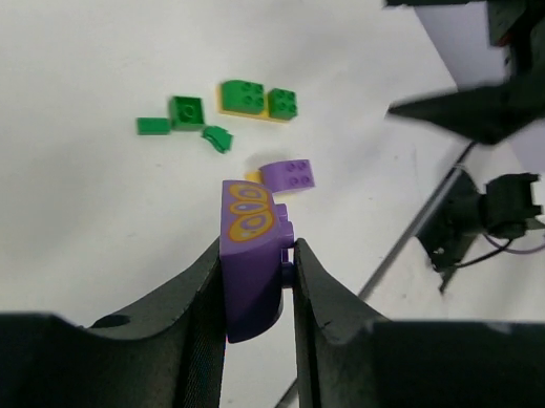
(1) I'd like to know which is nearer the camera: point column 22, row 97 or point column 335, row 50.
Solution: point column 22, row 97
(2) So how far away from us is point column 187, row 33 in this picture (centimetres)?
Solution: 47.4
(3) Point column 203, row 151 is how far from the camera (centimetres)?
Solution: 45.7
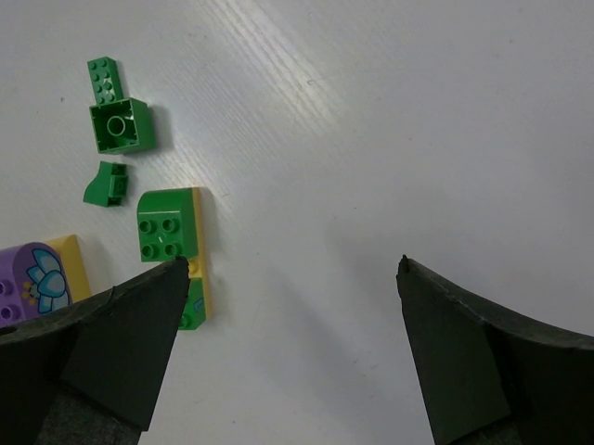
(4) So how far away from us is point column 5, row 208 in this picture (centimetres)?
Solution: 28.4
(5) Point column 170, row 224 is how far from the camera (centimetres)?
Solution: 23.6
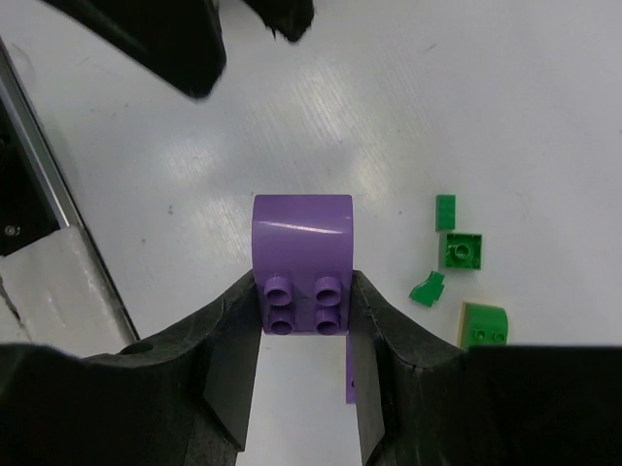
(6) So how far away from us is point column 93, row 182 in this picture (centimetres)?
Solution: 38.6
(7) Point column 234, row 84 is how far from the camera (centimetres)?
Solution: 37.8
